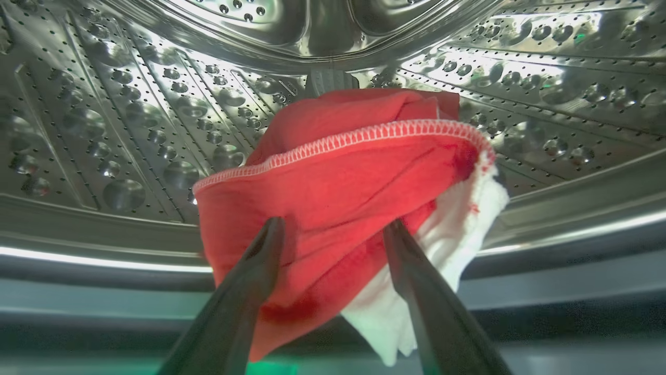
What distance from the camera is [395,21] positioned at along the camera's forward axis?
0.28 metres
